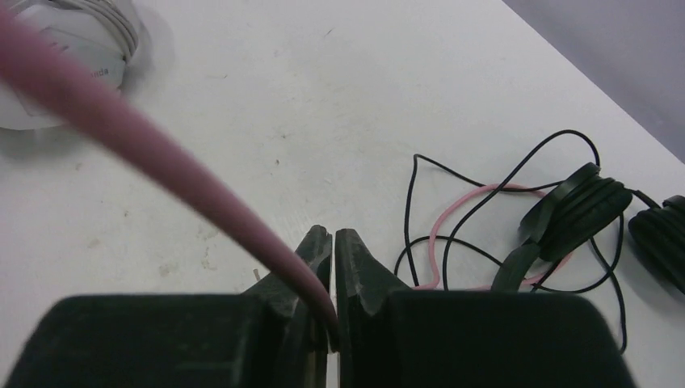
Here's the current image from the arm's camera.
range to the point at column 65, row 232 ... 279 mm
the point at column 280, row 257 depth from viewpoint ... 64 mm
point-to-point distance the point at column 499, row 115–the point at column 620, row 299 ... 171 mm
